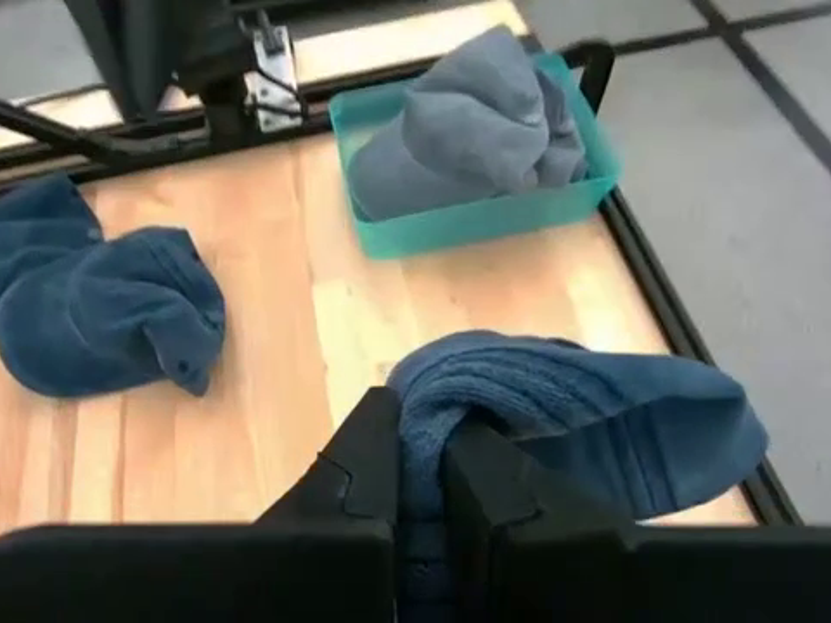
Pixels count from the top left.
Q: How wide should I open the fingers to get around the grey-blue hat in inches? Use a full sentence.
A: The width across the grey-blue hat works out to 7.3 inches.
Q: Depth estimate for the grey-blue hat, please. Give it in inches. Use a full sentence.
A: The depth at the grey-blue hat is 18.3 inches.
